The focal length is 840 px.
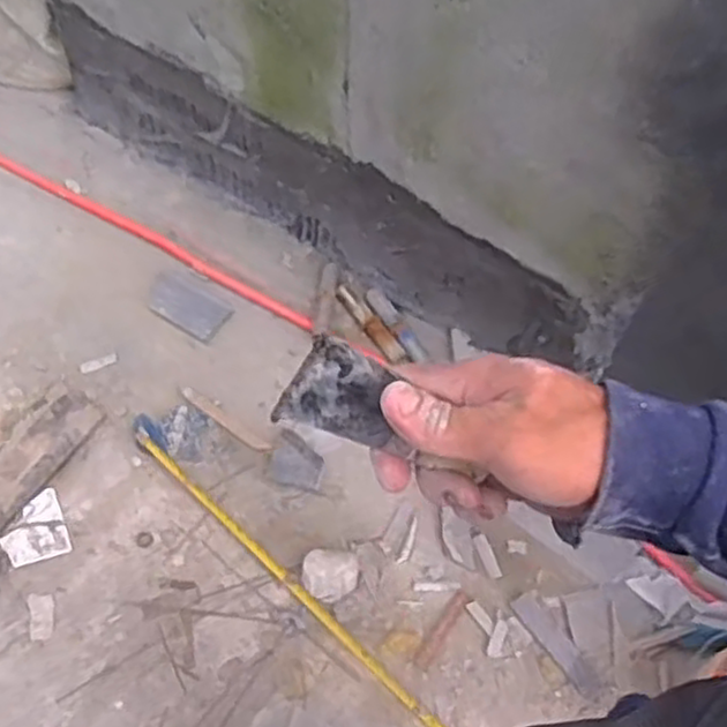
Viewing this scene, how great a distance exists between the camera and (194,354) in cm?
159.1

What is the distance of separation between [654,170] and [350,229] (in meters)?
0.631

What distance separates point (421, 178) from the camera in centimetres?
131.0

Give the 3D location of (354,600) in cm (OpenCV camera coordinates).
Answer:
(-1.7, 40.6, 137.8)

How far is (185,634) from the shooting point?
53.94 inches

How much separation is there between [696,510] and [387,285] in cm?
128.7

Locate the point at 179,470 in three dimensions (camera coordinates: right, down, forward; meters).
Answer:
(-0.334, 0.199, 1.484)

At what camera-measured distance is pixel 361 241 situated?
157.7cm

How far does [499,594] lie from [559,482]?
3.719 ft

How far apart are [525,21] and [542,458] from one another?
0.788 meters

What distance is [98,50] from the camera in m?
1.598

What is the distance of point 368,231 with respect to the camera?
60.41 inches

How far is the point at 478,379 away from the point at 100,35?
4.671ft

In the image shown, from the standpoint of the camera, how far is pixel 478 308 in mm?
1499

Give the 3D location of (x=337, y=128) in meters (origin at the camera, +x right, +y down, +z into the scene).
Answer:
(-0.044, -0.358, 1.348)

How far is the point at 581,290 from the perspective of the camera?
1.286m

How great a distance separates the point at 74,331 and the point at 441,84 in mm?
866

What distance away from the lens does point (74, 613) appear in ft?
4.534
